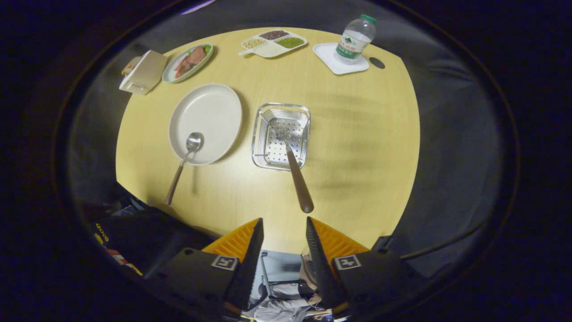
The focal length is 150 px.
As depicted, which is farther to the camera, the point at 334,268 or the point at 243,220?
the point at 243,220

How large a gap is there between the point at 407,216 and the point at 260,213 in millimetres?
406

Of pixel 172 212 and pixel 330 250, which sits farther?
pixel 172 212

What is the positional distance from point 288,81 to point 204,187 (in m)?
0.346

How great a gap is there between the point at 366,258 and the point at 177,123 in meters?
0.442

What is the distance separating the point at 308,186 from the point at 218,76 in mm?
397

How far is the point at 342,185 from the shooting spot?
0.299 m

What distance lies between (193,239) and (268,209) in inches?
8.67

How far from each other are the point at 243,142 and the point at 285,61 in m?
0.269

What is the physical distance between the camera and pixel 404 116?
291 millimetres

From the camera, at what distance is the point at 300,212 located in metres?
0.304

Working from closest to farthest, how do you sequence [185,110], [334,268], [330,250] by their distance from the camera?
[334,268] → [330,250] → [185,110]

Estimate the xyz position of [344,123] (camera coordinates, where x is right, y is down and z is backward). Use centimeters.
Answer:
(12.3, -10.9, -29.3)

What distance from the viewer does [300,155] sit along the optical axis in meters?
0.282

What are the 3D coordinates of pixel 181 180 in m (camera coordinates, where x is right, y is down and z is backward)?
(-0.276, 0.041, -0.303)

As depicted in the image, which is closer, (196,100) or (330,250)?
(330,250)

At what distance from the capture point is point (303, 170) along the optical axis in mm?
297

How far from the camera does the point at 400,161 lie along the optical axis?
29.6 centimetres

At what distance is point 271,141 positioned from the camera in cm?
27.9

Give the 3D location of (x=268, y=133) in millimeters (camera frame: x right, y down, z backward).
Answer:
(-39, -73, -276)

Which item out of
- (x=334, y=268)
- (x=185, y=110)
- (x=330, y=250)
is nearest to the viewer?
(x=334, y=268)

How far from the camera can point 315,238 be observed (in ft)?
0.337

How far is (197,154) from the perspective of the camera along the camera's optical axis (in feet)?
0.954
